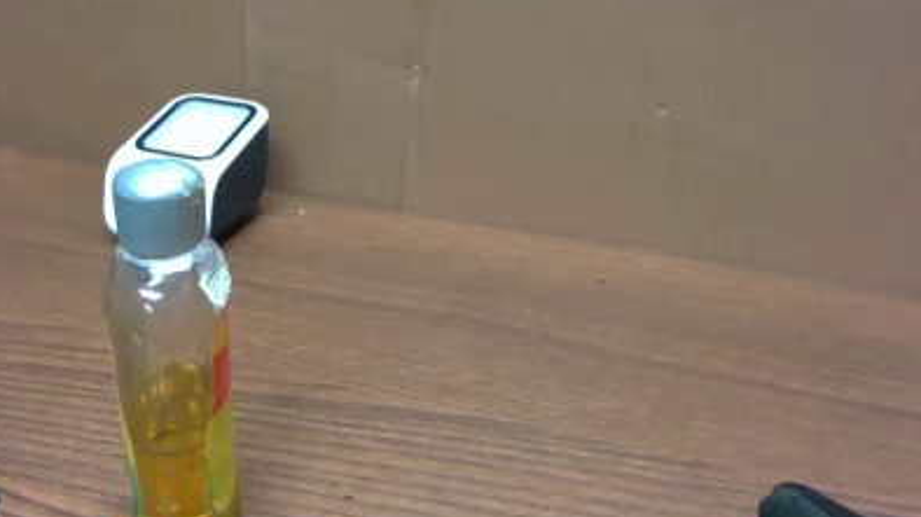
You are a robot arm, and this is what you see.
The depth of the silver cap near (157, 185) is 25 centimeters.
The physical width of the silver cap near (157, 185) comes out to 3 centimeters.
From the viewpoint of this photo, the bottle near (169, 288) is 26 centimeters away.
